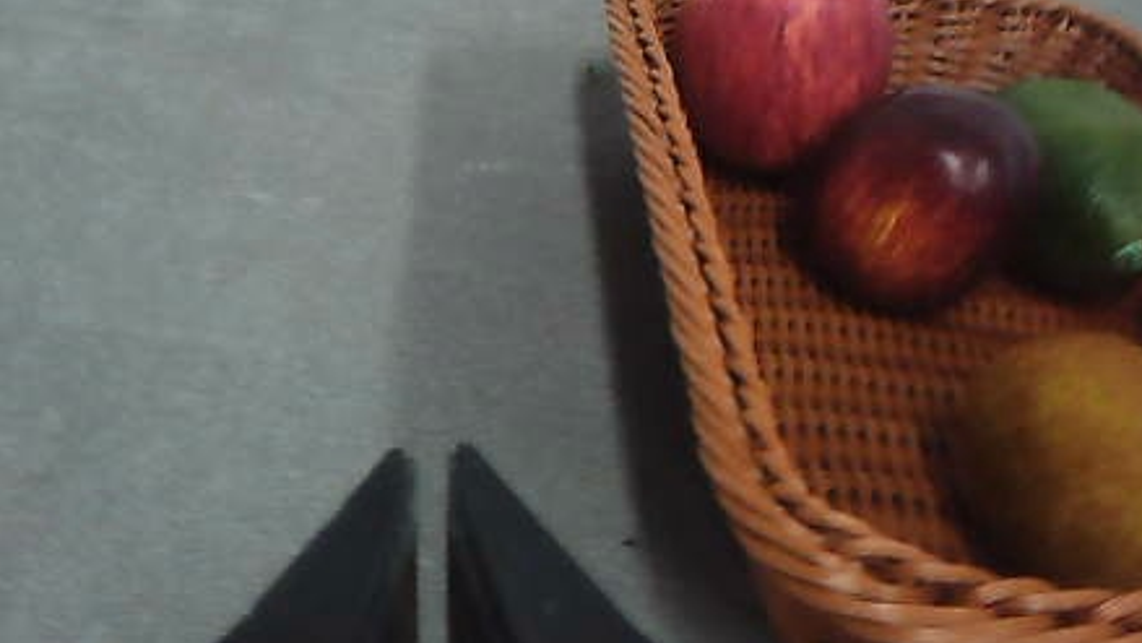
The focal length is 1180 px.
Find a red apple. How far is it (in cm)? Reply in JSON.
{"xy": [784, 55], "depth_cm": 36.2}
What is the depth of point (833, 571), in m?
0.20
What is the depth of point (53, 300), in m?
0.32
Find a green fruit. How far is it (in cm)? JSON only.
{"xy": [1099, 178], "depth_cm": 33.8}
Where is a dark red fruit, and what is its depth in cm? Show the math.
Pixel: (916, 193)
Edge pixels: (832, 282), (1007, 107)
Apparent size = sqrt((1007 - 832)^2 + (282 - 107)^2) = 247 px
Physical size: about 6.8 cm
Depth = focal length * physical size / apparent size = 1180 * 6.8 / 247 = 32.5 cm
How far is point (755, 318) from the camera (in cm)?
33.4
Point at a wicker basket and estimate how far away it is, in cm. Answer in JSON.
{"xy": [729, 433], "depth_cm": 21.8}
